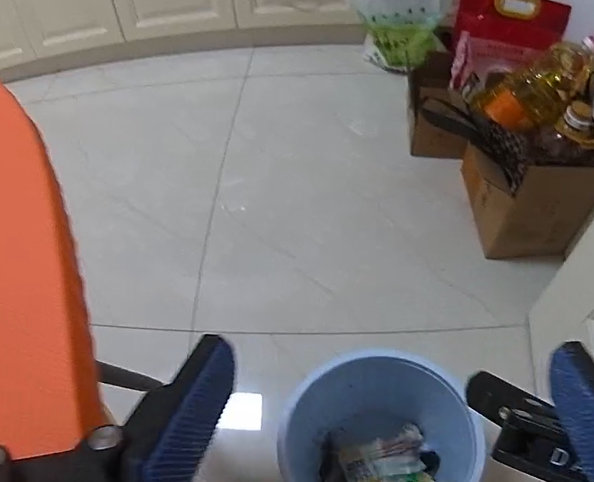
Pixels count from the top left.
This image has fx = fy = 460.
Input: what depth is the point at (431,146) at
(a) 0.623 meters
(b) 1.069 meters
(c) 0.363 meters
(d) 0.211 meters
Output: b
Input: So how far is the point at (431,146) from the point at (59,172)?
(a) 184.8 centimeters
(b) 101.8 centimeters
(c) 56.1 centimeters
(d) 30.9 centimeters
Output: b
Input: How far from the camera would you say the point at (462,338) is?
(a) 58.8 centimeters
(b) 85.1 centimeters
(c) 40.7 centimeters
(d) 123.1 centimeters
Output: b
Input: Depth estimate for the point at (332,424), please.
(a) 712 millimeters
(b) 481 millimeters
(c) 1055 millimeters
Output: a
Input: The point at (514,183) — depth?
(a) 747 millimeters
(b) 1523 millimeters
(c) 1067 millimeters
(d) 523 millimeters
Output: a
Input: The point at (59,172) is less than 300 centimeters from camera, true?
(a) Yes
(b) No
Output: a
